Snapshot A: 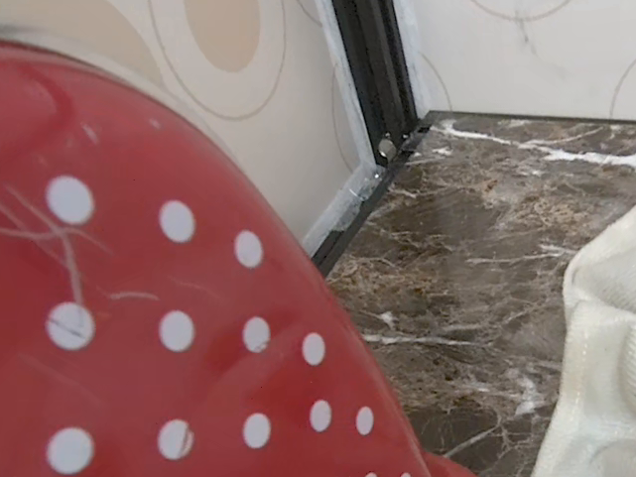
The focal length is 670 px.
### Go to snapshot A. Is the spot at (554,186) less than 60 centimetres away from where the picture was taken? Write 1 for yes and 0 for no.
1

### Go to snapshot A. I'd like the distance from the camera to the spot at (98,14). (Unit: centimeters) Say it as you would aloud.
thirty-five centimetres

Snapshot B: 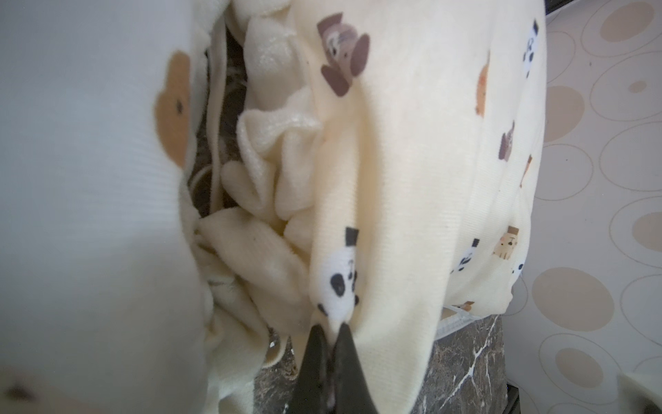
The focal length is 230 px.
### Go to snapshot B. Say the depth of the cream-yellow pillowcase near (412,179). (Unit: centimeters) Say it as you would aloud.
nine centimetres

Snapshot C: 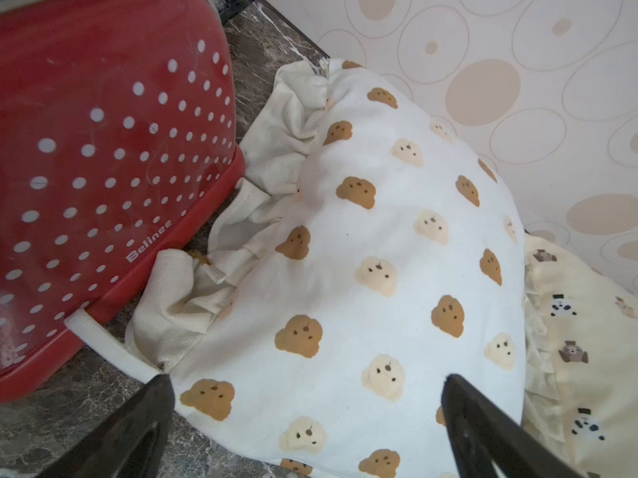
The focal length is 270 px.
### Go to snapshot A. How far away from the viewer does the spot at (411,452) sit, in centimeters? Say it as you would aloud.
seventeen centimetres

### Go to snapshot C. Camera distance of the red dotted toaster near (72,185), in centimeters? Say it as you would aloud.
thirteen centimetres

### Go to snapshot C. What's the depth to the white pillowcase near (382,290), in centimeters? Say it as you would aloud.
twenty-four centimetres

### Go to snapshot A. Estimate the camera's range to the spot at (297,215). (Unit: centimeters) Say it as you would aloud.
forty-six centimetres

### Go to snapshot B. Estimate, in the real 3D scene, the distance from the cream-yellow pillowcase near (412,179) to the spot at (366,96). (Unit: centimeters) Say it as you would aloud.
three centimetres

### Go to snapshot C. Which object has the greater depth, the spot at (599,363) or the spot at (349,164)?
the spot at (599,363)

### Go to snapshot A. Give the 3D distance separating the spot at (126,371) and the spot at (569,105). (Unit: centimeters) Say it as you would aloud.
forty-two centimetres

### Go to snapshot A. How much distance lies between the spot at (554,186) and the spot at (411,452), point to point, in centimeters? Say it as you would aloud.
twenty-five centimetres

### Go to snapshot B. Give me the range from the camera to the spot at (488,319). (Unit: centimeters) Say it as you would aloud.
forty centimetres

